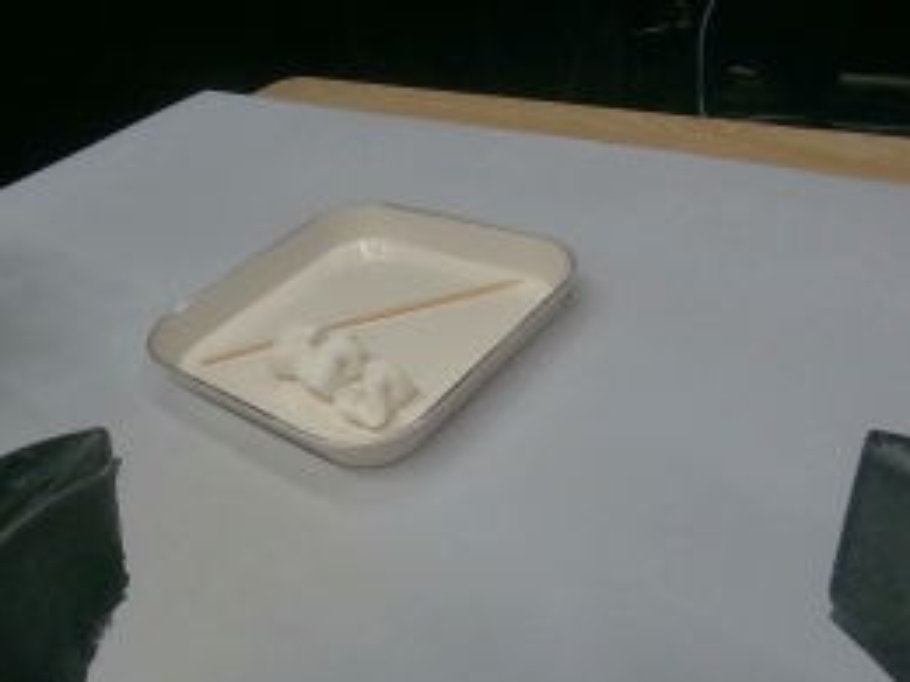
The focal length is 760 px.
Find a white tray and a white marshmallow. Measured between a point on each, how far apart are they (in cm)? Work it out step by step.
White tray: at (379, 257), depth ≈ 38.9 cm
White marshmallow: at (379, 393), depth ≈ 28.8 cm
Gap in the image plane ≈ 7.3 cm
Depth gap = 38.9 − 28.8 = 10.1 cm
Straight-line distance = √(gap in the image plane² + depth gap²) = √(7.3² + 10.1²) = 12.5 cm
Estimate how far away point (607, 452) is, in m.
0.261
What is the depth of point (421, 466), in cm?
27.1
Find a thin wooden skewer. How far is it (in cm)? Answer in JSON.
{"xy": [446, 299], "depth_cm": 34.6}
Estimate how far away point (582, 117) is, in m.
0.535
